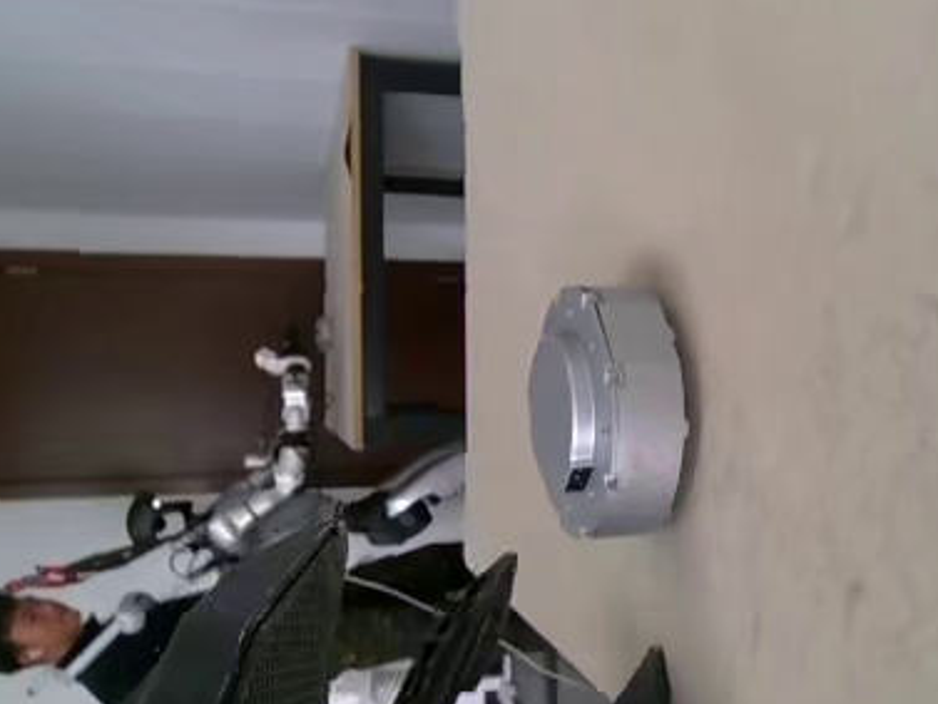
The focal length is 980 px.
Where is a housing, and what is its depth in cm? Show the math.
Location: (608, 416)
Edges: (609, 287), (609, 536)
Apparent size = 536 − 287 = 249 px
True size ≈ 8.7 cm
Depth = focal length × true size ÷ apparent size = 980 × 8.7 ÷ 249 = 34.2 cm
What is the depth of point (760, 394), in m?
0.28
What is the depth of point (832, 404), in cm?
24.5
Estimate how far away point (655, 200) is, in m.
0.35
